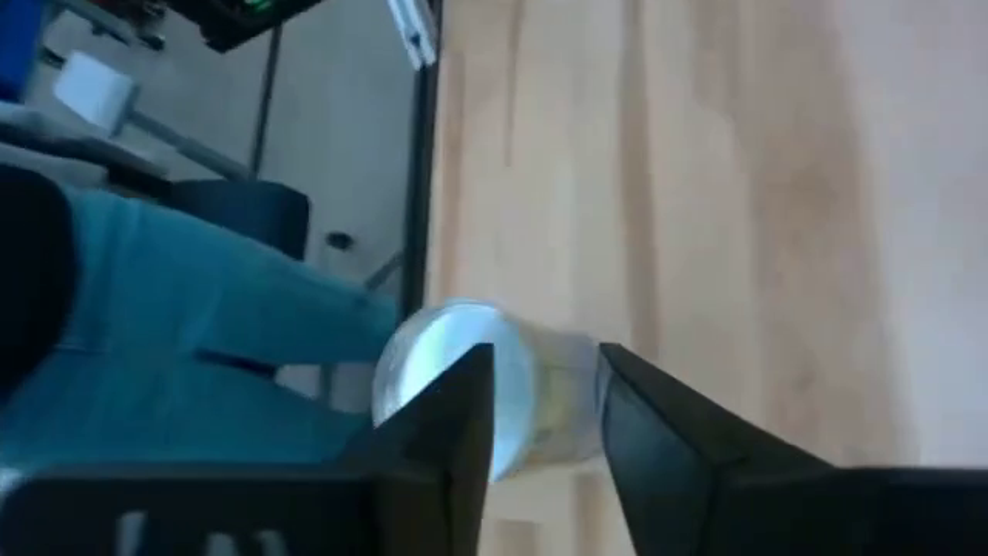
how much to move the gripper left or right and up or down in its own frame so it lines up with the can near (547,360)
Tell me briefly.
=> It's 0.007 m to the right and 0.036 m down.
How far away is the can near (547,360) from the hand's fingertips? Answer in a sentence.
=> Right now, the can near (547,360) is 0.077 m from the gripper tips.
